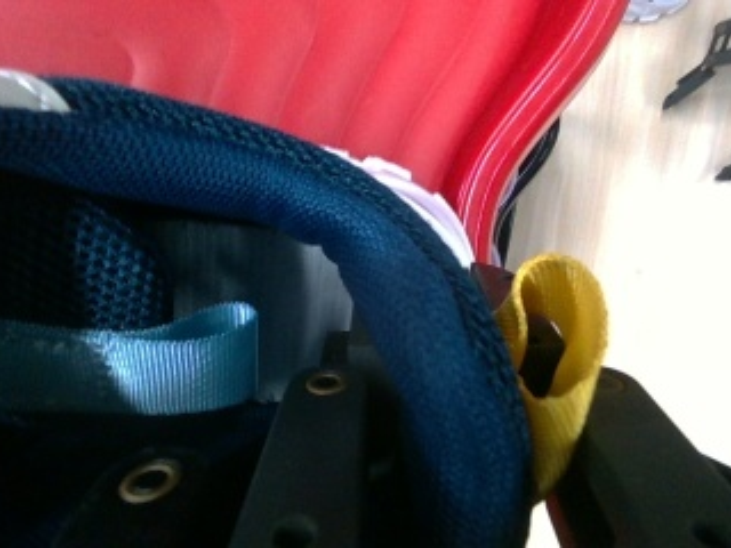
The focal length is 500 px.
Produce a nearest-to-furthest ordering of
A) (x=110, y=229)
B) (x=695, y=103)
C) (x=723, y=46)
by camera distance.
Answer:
(x=110, y=229) → (x=723, y=46) → (x=695, y=103)

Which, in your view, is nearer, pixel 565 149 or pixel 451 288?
pixel 451 288

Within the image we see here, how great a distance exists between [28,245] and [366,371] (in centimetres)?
5.9

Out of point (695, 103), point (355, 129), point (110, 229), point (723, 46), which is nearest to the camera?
point (110, 229)

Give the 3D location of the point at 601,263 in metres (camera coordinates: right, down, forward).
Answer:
(0.212, -0.009, 0.434)

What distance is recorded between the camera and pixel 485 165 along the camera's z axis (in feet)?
0.501

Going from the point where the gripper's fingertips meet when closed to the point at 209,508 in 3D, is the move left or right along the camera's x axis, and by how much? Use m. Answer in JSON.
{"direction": "left", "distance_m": 0.033}

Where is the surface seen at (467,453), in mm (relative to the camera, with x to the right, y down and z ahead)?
(14, 24, 65)

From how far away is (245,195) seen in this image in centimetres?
7.5

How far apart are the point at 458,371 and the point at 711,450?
0.485 metres

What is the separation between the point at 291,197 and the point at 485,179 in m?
0.094

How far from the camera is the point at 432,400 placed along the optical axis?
6.7cm

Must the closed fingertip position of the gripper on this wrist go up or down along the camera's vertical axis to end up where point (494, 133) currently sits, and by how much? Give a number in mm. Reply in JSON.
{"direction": "up", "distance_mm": 51}

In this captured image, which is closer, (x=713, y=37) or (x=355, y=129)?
(x=355, y=129)

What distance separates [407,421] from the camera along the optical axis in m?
0.071

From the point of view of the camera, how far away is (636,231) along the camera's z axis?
1.396 ft

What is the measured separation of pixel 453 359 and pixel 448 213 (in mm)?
91

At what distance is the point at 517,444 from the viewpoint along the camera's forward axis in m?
0.066

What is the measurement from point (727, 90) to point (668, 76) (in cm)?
4.8

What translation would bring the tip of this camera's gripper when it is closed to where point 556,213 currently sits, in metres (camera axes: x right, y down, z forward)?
(0.158, -0.062, 0.327)

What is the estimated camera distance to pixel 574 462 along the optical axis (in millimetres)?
68

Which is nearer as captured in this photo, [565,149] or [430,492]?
[430,492]

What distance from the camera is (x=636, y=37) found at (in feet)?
1.357

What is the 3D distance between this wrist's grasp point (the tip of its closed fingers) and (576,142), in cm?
38.3

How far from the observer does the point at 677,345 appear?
1.391 feet

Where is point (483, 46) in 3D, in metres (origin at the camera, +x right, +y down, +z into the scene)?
(0.037, -0.072, 0.155)
